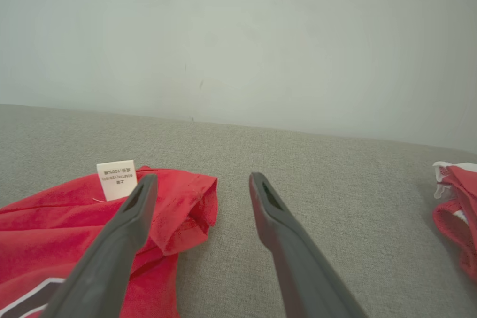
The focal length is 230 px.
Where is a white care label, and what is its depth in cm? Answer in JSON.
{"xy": [116, 172], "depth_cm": 16.3}
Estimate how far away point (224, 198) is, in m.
0.236
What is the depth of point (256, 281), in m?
0.175
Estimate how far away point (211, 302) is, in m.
0.165
